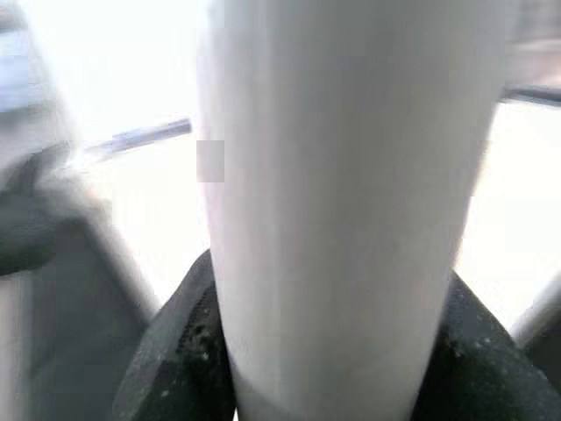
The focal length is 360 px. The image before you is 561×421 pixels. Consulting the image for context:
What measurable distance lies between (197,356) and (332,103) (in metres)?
0.044

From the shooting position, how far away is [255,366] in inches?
2.22

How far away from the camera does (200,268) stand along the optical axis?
0.234ft

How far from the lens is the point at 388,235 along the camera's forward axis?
52 mm

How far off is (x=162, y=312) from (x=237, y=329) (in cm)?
1.6

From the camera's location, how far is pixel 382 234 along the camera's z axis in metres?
0.051

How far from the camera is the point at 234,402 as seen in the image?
0.065 metres

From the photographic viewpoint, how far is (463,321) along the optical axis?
5.9cm

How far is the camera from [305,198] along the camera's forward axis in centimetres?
4.8

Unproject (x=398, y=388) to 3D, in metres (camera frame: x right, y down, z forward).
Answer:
(0.019, 0.029, 0.056)

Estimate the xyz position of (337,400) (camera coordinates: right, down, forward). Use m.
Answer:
(0.009, 0.030, 0.054)

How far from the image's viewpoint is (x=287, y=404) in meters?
0.056

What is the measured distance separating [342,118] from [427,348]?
40mm

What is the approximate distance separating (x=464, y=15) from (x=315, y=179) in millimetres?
27

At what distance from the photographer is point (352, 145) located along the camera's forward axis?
0.045m

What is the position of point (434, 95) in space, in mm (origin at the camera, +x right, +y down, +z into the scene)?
(20, -14, 46)

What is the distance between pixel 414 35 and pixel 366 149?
14 mm
